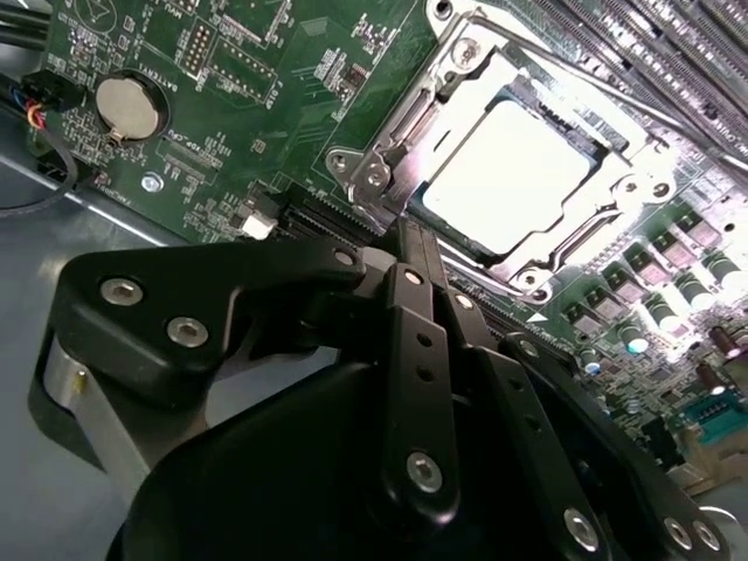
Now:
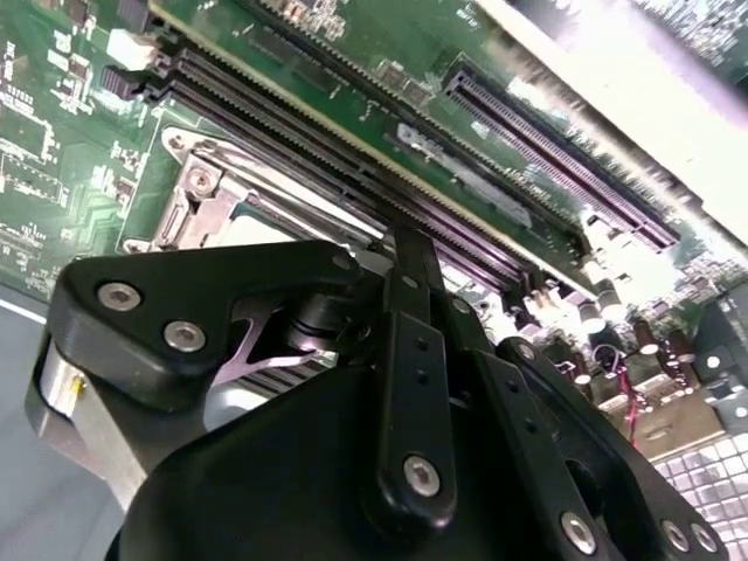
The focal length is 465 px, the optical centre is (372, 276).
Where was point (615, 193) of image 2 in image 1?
out of view
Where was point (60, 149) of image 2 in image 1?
[292, 26]
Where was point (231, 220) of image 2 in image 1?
[487, 110]
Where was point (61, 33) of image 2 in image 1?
out of view
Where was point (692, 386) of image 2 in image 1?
out of view
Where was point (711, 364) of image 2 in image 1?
out of view
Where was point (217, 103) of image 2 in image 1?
out of view
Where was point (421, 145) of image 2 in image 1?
out of view
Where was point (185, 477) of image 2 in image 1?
on the gripper
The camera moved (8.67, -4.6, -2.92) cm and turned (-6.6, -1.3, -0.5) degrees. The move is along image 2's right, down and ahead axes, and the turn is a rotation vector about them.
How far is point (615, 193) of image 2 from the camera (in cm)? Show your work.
Match in image 1: out of view, so can't triangulate
Depth ~ 13.6 cm
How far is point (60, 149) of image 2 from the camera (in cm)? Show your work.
Match in image 1: (292, 26)
Lens distortion: small
Without the rotation = (292, 26) rotated by (6.6, 1.3, 0.5) degrees = (300, -48)
Disparity in x = 300 - 60 = 240 px
Pixels from centre = 300 - 372 = -72 px
Depth = (focal length * move right - pixels from centre * move ahead) / disparity = (465 * 8.67 - (-72) * (-2.92)) / 240 = (4031.55 - 210.24) / 240 = 3821.31 / 240 = 15.9 cm
